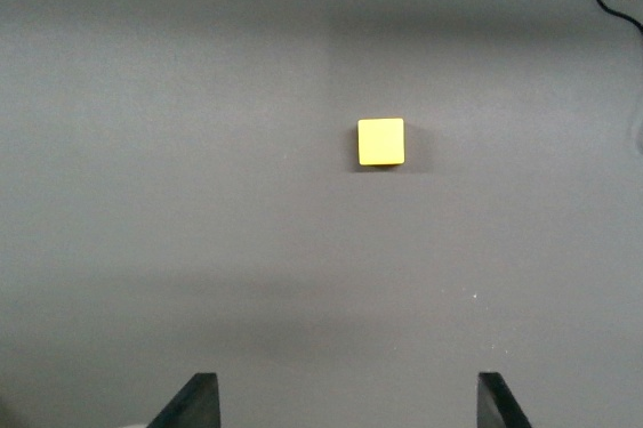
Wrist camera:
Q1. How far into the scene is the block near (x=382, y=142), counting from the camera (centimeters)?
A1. 49.1 cm

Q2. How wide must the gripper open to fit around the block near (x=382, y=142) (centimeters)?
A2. 5.1 cm

